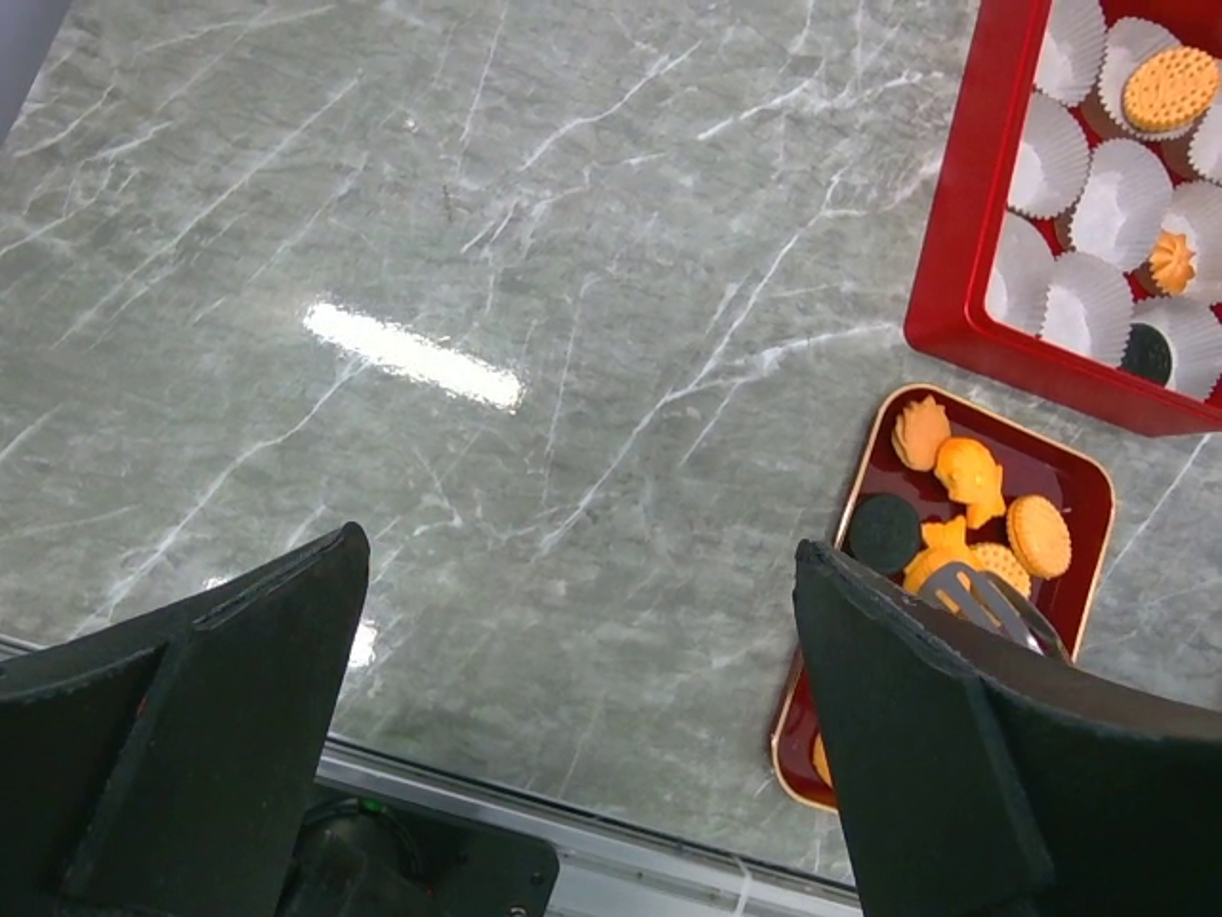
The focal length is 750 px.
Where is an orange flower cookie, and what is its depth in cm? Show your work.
Pixel: (969, 472)
Opposite edges: (949, 440), (997, 516)
Size in the image = √((997 - 949)² + (516 - 440)²) = 90 px
Physical size ≈ 5.3 cm
Depth = focal length · physical size / size in the image = 750 · 5.3 / 90 = 44.2 cm
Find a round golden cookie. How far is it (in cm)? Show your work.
Pixel: (1037, 530)
Opposite edges: (1028, 495), (1049, 578)
Size in the image = √((1049 - 1028)² + (578 - 495)²) = 86 px
Physical size ≈ 4.9 cm
Depth = focal length · physical size / size in the image = 750 · 4.9 / 86 = 42.7 cm
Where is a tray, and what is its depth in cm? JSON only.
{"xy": [1041, 467], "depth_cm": 45.1}
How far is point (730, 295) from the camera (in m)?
0.42
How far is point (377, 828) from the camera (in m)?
0.35
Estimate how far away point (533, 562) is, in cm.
38.9
